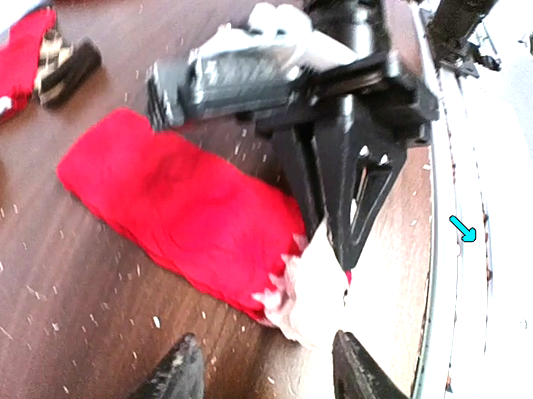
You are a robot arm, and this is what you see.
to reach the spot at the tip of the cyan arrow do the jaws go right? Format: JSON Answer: {"result": true}
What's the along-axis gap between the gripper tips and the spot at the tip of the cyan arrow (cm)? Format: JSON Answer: {"result_cm": 9.9}
